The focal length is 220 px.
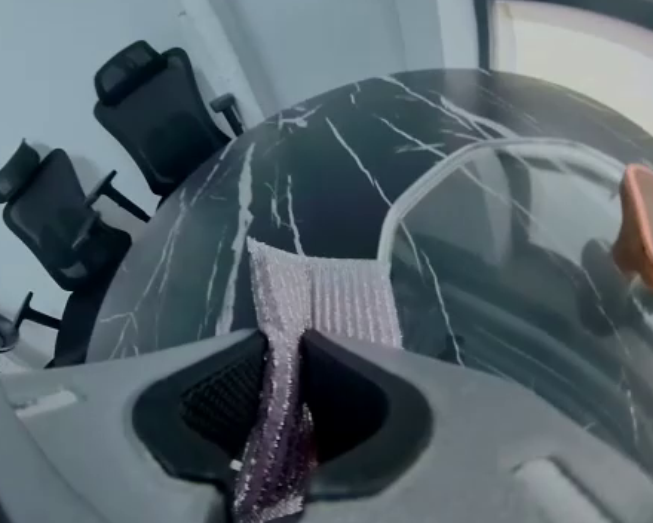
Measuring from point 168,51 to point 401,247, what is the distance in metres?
1.197

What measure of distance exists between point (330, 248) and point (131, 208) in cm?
97.5

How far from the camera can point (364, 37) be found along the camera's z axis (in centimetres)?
38.4

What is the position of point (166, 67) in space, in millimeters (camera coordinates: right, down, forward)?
(-676, -824, 580)

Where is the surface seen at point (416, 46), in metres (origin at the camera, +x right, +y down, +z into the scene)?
(0.212, -0.432, 0.330)

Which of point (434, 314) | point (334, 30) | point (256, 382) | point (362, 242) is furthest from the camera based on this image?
point (334, 30)

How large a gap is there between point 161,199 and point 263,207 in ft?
3.560

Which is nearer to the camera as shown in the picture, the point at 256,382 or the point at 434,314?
the point at 256,382

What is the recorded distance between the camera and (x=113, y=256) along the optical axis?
30.22 inches

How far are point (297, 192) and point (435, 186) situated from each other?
0.137 meters

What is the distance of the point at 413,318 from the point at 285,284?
0.080 meters

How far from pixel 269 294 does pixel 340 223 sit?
4.00 inches

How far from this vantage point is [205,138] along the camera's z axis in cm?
85.6

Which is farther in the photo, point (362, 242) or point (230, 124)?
point (230, 124)

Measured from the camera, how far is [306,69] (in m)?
0.591

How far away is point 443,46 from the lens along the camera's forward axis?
29.8 cm

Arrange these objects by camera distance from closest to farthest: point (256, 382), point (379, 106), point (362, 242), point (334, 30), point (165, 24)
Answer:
point (256, 382) → point (362, 242) → point (379, 106) → point (334, 30) → point (165, 24)

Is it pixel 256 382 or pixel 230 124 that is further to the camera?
pixel 230 124

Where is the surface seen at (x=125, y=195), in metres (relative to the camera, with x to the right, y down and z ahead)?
(-1.036, -0.304, 0.838)

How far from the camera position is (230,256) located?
0.206m

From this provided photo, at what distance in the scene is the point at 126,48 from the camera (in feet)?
1.410

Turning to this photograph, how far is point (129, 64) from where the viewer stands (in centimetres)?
47.9

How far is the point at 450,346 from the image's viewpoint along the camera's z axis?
12.2cm
